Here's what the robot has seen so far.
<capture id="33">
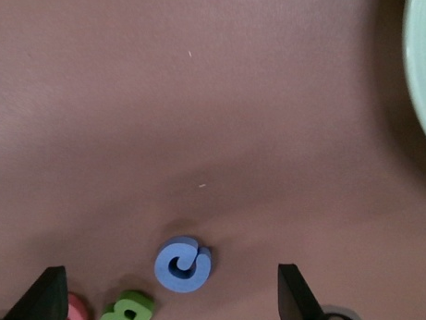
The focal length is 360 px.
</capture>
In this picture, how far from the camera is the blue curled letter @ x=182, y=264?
Its depth is about 20.4 cm.

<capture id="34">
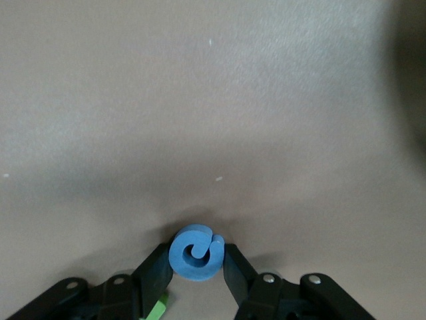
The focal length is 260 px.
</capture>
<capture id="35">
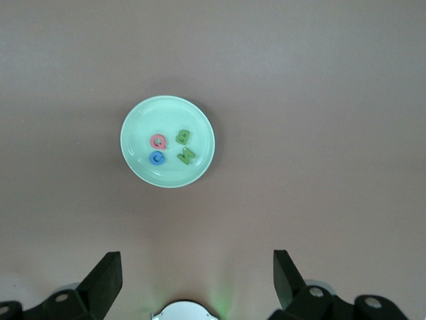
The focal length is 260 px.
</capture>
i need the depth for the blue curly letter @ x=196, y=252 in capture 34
The blue curly letter @ x=196, y=252 in capture 34 sits about 14.4 cm away.

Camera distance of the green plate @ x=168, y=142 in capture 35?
Maybe 56.5 cm.

